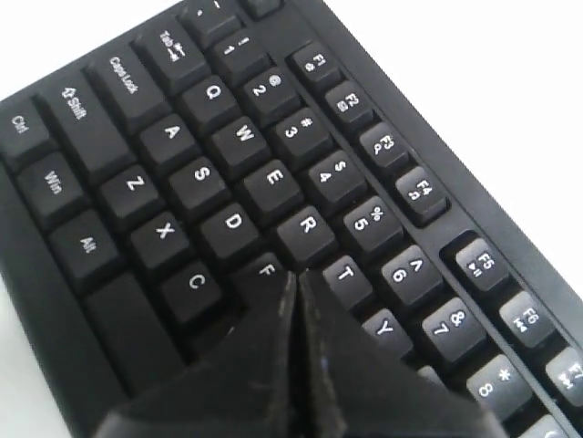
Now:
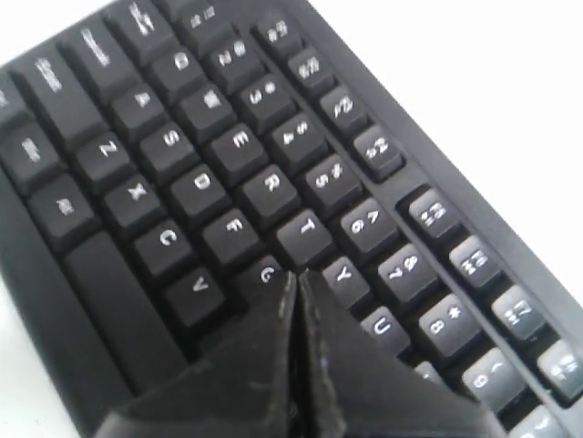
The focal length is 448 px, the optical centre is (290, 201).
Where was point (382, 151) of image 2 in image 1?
[425, 193]
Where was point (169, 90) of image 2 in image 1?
[201, 122]
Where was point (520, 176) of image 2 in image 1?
[565, 219]
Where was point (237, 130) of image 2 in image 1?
[271, 167]
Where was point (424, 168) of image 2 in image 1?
[471, 213]
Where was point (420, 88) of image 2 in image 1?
[459, 122]
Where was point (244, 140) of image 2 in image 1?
[279, 178]
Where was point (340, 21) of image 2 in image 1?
[375, 49]
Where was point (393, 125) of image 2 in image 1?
[436, 165]
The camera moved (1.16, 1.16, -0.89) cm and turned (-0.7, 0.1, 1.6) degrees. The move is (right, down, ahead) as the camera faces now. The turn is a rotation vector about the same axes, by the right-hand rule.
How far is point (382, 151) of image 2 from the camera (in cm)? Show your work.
In image 1: (425, 193)
Lens distortion: small
Corrected for the turn = (425, 193) rotated by (0.7, -0.1, -1.6) degrees = (424, 184)
Disparity in x = 424 − 382 = 42 px
Pixels from centre = 424 − 290 = 134 px
Depth = (focal length × move right − pixels from centre × move ahead) ÷ disparity = (448 × 1.16 − 134 × (-0.89)) ÷ 42 = (519.68 − (-119.26)) ÷ 42 = 638.94 ÷ 42 = 15.2 cm
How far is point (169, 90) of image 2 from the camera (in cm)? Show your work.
In image 1: (201, 122)
Lens distortion: small
Corrected for the turn = (201, 122) rotated by (0.7, -0.1, -1.6) degrees = (198, 119)
Disparity in x = 198 − 169 = 29 px
Pixels from centre = 198 − 290 = -92 px
Depth = (focal length × move right − pixels from centre × move ahead) ÷ disparity = (448 × 1.16 − (-92) × (-0.89)) ÷ 29 = (519.68 − 81.88) ÷ 29 = 437.8 ÷ 29 = 15.1 cm
